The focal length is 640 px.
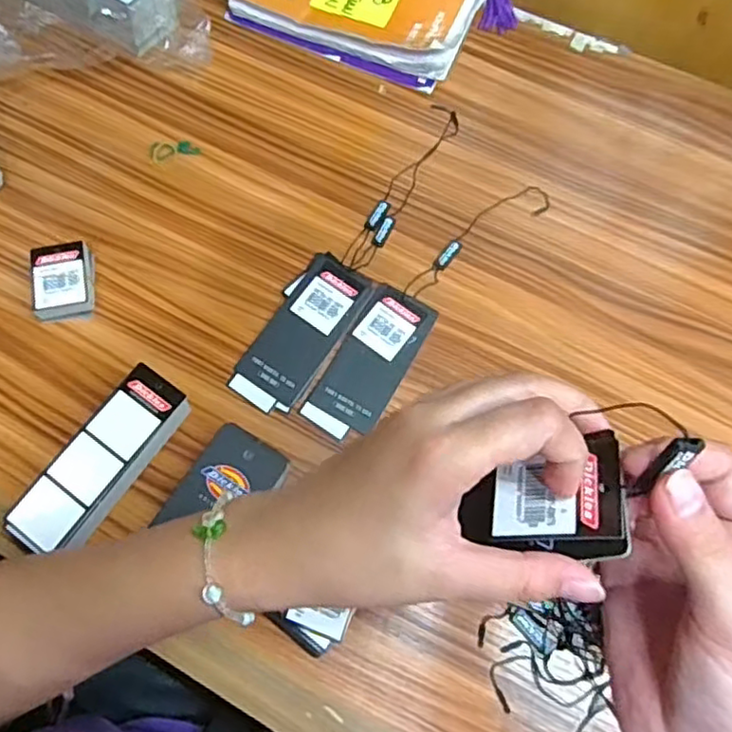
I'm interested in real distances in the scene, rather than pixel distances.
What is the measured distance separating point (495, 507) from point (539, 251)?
0.977 ft

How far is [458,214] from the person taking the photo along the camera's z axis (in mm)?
512

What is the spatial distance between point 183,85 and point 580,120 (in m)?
0.341

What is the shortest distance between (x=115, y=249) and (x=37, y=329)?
8.4 centimetres

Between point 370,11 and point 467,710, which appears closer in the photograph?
point 467,710

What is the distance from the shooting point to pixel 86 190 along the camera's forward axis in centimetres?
49.6

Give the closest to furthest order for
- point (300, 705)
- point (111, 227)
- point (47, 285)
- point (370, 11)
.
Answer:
point (300, 705)
point (47, 285)
point (111, 227)
point (370, 11)

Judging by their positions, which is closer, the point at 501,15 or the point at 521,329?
the point at 521,329

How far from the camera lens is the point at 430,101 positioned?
21.61 inches

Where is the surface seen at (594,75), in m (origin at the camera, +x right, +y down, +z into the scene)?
(0.199, -0.259, 0.579)

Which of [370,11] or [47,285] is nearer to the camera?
[47,285]

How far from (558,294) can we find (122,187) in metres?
0.353

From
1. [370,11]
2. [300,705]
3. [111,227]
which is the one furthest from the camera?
[370,11]

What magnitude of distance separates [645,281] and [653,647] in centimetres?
32.0

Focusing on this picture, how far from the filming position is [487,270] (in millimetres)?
499

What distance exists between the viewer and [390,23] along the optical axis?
21.87 inches

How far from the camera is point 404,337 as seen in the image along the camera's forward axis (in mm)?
467

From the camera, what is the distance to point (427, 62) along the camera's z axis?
0.546 metres

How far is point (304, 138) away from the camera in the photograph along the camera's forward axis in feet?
1.727

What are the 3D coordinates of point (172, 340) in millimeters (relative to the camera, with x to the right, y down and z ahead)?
(-143, -19, 455)

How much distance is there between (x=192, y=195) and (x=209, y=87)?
0.108 m

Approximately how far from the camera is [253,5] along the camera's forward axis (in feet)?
1.811

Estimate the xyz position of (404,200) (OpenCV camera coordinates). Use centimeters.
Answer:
(2.9, -13.4, 51.3)
